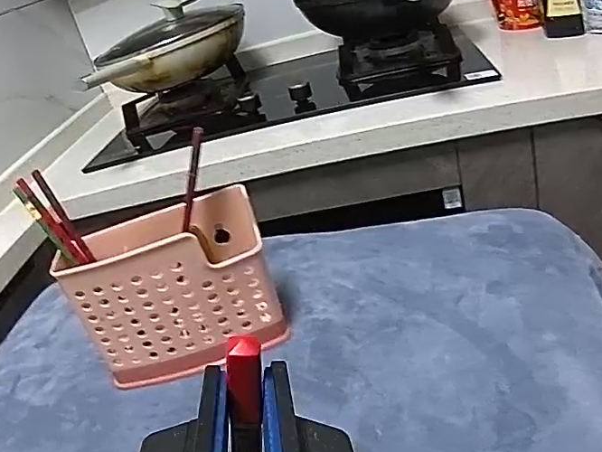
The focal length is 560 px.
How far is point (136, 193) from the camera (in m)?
0.897
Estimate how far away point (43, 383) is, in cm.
58.9
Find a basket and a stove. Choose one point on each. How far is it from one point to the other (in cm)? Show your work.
Basket: pixel (160, 306), depth ≈ 49.7 cm
Stove: pixel (396, 69), depth ≈ 93.1 cm
Gap across the image ≈ 49.9 cm
Depth gap = 93.1 - 49.7 = 43.4 cm
Total distance = sqrt(gap across the image^2 + depth gap^2) = sqrt(49.9^2 + 43.4^2) = 66.1 cm
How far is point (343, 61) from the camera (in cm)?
98.6
